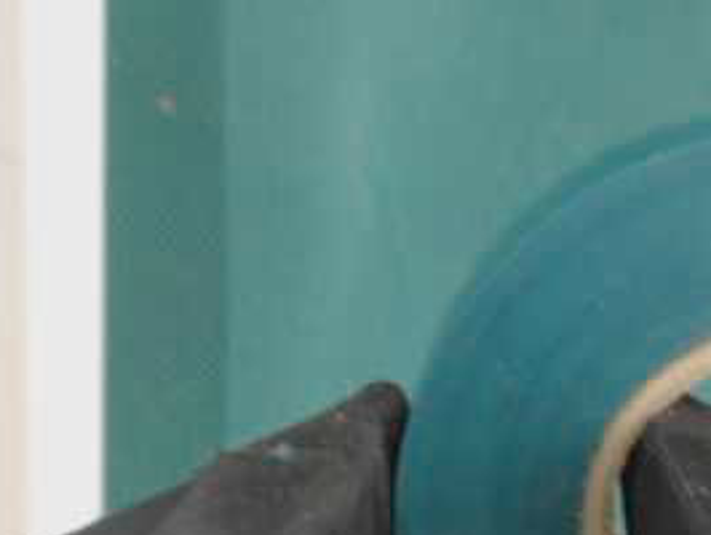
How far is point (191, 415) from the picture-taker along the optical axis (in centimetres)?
29.0

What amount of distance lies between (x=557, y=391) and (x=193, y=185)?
16.2cm

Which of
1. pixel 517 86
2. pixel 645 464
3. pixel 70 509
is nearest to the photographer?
pixel 645 464

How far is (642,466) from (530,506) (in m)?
0.011

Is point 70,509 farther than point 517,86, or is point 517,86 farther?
point 517,86

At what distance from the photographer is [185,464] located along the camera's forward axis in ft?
0.952

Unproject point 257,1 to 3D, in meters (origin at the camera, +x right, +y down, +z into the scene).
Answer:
(-0.016, -0.043, 0.286)

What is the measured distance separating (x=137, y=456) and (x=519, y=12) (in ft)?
0.319

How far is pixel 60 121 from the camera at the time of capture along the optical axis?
247 millimetres

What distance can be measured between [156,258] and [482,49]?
0.064 meters

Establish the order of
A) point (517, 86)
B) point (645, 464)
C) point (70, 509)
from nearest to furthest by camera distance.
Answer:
point (645, 464)
point (70, 509)
point (517, 86)

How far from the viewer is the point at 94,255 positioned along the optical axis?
9.80 inches

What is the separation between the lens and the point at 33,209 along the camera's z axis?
288 mm

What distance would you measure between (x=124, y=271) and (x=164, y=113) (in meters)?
0.027

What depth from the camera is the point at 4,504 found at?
29.2 centimetres

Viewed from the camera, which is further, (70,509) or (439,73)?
(439,73)

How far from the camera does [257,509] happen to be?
0.112 m

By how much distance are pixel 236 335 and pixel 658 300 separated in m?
0.163

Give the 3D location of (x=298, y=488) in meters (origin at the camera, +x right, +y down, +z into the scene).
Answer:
(-0.004, 0.015, 0.117)

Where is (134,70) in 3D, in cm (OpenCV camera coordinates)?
(-3.6, -3.2, 28.7)

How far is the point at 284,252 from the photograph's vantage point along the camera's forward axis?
287 mm

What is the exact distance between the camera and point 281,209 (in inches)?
11.31
